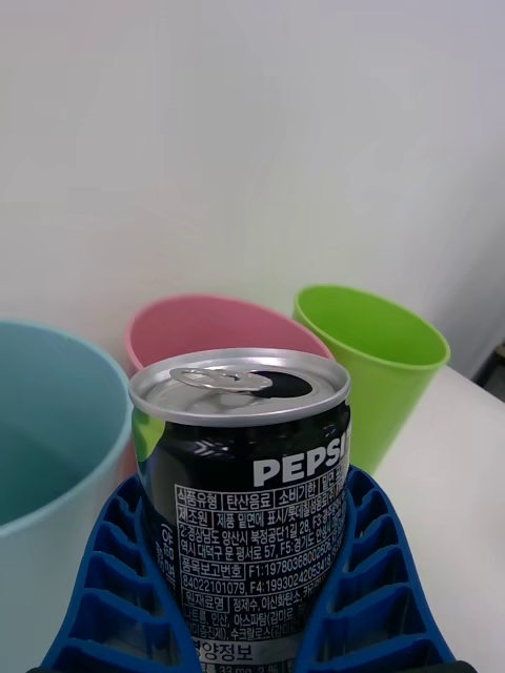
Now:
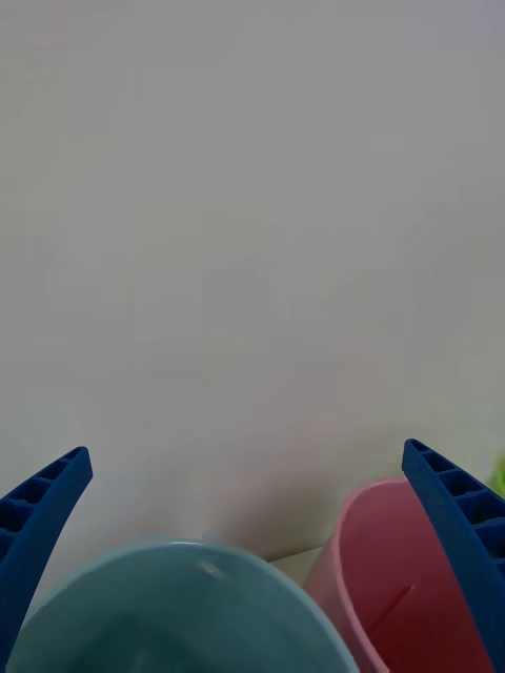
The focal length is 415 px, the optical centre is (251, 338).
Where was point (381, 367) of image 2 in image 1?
[192, 230]
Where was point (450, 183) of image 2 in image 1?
[219, 62]
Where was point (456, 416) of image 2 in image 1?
[276, 281]
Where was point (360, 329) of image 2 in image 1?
[163, 193]
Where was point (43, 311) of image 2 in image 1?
out of view
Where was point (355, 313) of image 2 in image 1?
[154, 178]
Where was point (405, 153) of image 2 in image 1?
[170, 30]
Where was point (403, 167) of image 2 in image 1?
[171, 44]
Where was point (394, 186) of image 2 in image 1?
[166, 61]
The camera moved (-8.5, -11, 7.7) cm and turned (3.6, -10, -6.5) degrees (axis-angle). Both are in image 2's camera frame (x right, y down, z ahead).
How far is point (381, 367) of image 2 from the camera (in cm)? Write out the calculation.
Same point in image 1: (192, 230)
Lens distortion: small
Without the rotation = (192, 230) rotated by (-3.6, 10, 6.5) degrees = (276, 256)
Parallax in y = 256 - 367 = -111 px
Pixels from centre = 256 - 338 = -82 px
Depth = (focal length · move down - pixels from centre · move ahead) / parallax = (415 · (-11) - (-82) · 7.7) / (-111) = (-4565 - (-631.4)) / (-111) = -3933.6 / (-111) = 35.4 cm
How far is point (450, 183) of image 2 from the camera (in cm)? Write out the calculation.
Same point in image 1: (219, 62)
Lens distortion: small
Without the rotation = (219, 62) rotated by (-3.6, 10, 6.5) degrees = (320, 98)
Parallax in x = 320 - 450 = -130 px
Pixels from centre = 320 - 251 = 69 px
Depth = (focal length · move right - pixels from centre · move ahead) / parallax = (415 · (-8.5) - 69 · 7.7) / (-130) = (-3527.5 - 531.3) / (-130) = -4058.8 / (-130) = 31.2 cm
